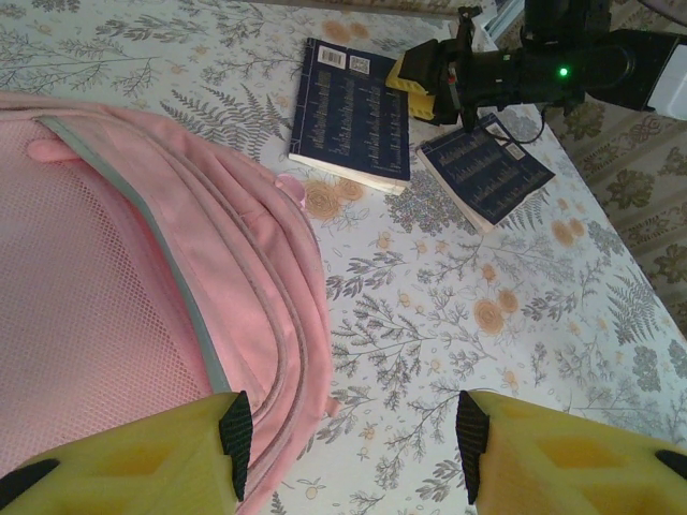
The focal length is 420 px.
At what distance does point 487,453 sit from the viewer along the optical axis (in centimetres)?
7.6

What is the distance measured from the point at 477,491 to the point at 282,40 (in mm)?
519

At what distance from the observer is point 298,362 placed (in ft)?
0.900

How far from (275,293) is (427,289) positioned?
0.204 meters

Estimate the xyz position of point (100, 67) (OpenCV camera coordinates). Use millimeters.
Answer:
(-221, -171, 370)

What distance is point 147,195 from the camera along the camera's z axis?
0.241 meters

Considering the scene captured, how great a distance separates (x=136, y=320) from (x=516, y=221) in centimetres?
47.6

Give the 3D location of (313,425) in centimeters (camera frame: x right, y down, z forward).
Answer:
(-2.1, 10.8, 27.0)

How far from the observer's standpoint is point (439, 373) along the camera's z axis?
395mm

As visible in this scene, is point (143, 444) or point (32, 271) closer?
point (143, 444)

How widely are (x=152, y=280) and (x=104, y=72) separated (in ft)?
0.850

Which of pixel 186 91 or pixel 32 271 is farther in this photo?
pixel 186 91

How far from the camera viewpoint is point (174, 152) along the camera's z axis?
28.7cm

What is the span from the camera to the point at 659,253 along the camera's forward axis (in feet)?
2.202

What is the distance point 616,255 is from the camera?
618 millimetres

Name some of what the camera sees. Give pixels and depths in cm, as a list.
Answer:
- pink backpack [106,268]: 21.1 cm

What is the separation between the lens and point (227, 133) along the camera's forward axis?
0.400 meters
